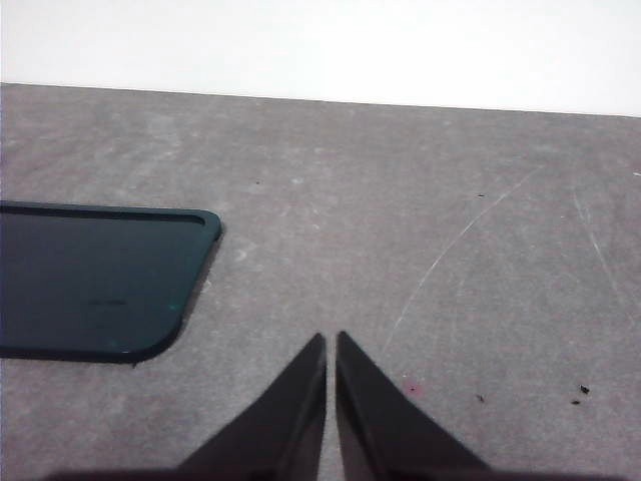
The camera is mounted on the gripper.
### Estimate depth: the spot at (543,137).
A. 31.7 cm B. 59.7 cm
B. 59.7 cm

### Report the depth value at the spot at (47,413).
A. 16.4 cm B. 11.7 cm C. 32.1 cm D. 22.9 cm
D. 22.9 cm

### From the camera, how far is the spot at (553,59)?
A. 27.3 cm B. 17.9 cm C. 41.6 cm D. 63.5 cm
D. 63.5 cm

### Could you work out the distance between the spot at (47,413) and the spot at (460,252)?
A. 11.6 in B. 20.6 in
A. 11.6 in

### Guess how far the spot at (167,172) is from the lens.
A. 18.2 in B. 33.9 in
A. 18.2 in

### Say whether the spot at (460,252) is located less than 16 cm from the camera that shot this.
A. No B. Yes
A. No

